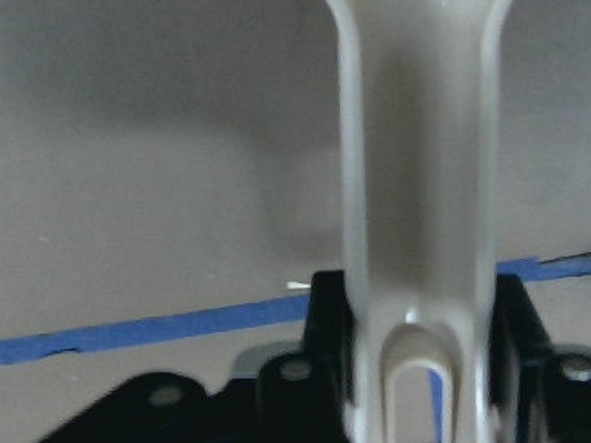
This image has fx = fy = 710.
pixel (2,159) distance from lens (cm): 22.2
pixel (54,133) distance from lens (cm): 21.9
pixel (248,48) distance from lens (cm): 20.8
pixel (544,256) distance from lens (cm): 23.7
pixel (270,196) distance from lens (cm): 22.8
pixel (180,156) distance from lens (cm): 22.2
